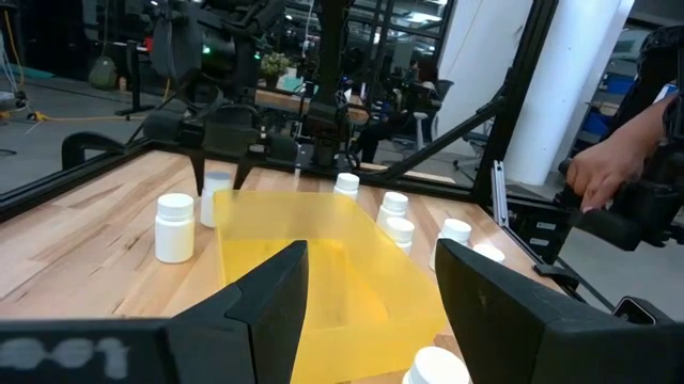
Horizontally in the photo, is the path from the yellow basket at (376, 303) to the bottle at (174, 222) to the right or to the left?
Left
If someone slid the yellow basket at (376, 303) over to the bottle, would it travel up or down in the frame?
Up
